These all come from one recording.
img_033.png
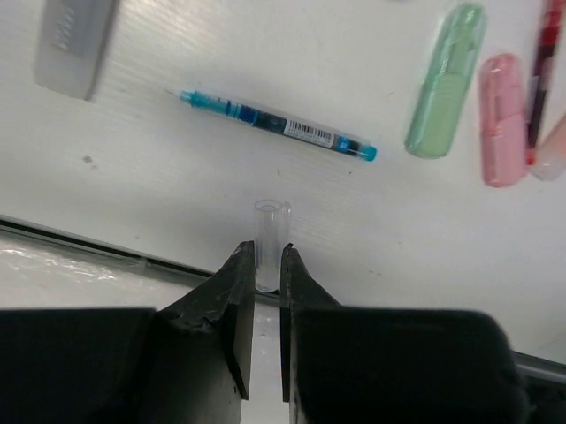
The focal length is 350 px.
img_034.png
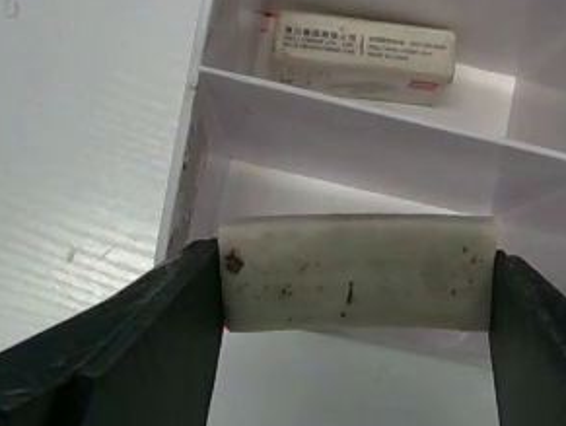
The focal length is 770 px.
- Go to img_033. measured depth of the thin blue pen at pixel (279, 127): 19 cm
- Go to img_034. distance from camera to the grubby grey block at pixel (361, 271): 14 cm
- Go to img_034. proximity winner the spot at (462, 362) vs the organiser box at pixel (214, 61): the organiser box at pixel (214, 61)
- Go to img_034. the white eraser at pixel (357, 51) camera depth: 22 cm
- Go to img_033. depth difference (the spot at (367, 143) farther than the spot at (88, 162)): 3 cm
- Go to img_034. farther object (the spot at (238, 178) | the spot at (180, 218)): the spot at (238, 178)
